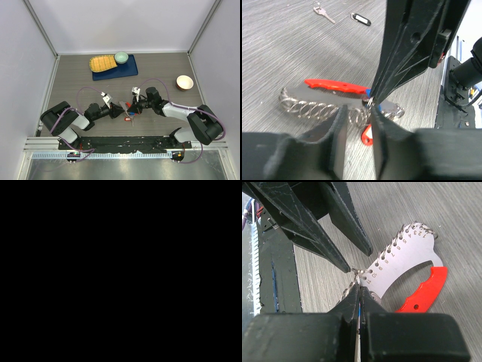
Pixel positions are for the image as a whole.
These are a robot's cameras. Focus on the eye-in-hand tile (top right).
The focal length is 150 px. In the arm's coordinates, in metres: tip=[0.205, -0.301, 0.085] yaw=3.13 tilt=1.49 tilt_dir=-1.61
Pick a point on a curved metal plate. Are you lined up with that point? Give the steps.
Curved metal plate: at (324, 97)
Spot straight below the gripper: (352, 116)
Gap right in the picture ≈ -0.031 m
Gap up in the picture ≈ 0.027 m
Picture right, in the arm's axes = (cos(yaw), sin(yaw)) = (cos(3.13), sin(3.13)) = (-1.000, 0.012)
Picture up, in the arm's axes = (-sin(yaw), cos(yaw)) = (-0.012, -1.000)
Move = gap right × picture right + gap up × picture up = -0.031 × (-1.000, 0.012) + 0.027 × (-0.012, -1.000) = (0.031, -0.027) m
New position = tip + move = (0.205, -0.301) + (0.031, -0.027) = (0.236, -0.328) m
Distance to move = √(0.031² + (-0.027)²) = 0.041 m
Lined up (within 0.02 m)? 0.041 ≥ 0.02, so no
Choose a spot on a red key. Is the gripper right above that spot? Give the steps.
Red key: at (367, 136)
Spot straight below the gripper: (352, 116)
Gap right in the picture ≈ 0.039 m
Gap up in the picture ≈ -0.004 m
Picture right, in the arm's axes = (cos(yaw), sin(yaw)) = (cos(3.13), sin(3.13)) = (-1.000, 0.012)
Picture up, in the arm's axes = (-sin(yaw), cos(yaw)) = (-0.012, -1.000)
Move = gap right × picture right + gap up × picture up = 0.039 × (-1.000, 0.012) + (-0.004) × (-0.012, -1.000) = (-0.039, 0.004) m
New position = tip + move = (0.205, -0.301) + (-0.039, 0.004) = (0.166, -0.297) m
Distance to move = √((-0.039)² + 0.004²) = 0.039 m
Lined up (within 0.02 m)? 0.039 ≥ 0.02, so no
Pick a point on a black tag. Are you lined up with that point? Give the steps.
Black tag: at (361, 18)
Spot straight below the gripper: (352, 116)
Gap right in the picture ≈ 0.025 m
Gap up in the picture ≈ 0.278 m
Picture right, in the arm's axes = (cos(yaw), sin(yaw)) = (cos(3.13), sin(3.13)) = (-1.000, 0.012)
Picture up, in the arm's axes = (-sin(yaw), cos(yaw)) = (-0.012, -1.000)
Move = gap right × picture right + gap up × picture up = 0.025 × (-1.000, 0.012) + 0.278 × (-0.012, -1.000) = (-0.028, -0.278) m
New position = tip + move = (0.205, -0.301) + (-0.028, -0.278) = (0.177, -0.579) m
Distance to move = √((-0.028)² + (-0.278)²) = 0.279 m
Lined up (within 0.02 m)? 0.279 ≥ 0.02, so no
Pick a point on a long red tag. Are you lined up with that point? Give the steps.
Long red tag: at (335, 85)
Spot straight below the gripper: (352, 116)
Gap right in the picture ≈ -0.018 m
Gap up in the picture ≈ 0.058 m
Picture right, in the arm's axes = (cos(yaw), sin(yaw)) = (cos(3.13), sin(3.13)) = (-1.000, 0.012)
Picture up, in the arm's axes = (-sin(yaw), cos(yaw)) = (-0.012, -1.000)
Move = gap right × picture right + gap up × picture up = -0.018 × (-1.000, 0.012) + 0.058 × (-0.012, -1.000) = (0.017, -0.058) m
New position = tip + move = (0.205, -0.301) + (0.017, -0.058) = (0.222, -0.359) m
Distance to move = √(0.017² + (-0.058)²) = 0.060 m
Lined up (within 0.02 m)? 0.060 ≥ 0.02, so no
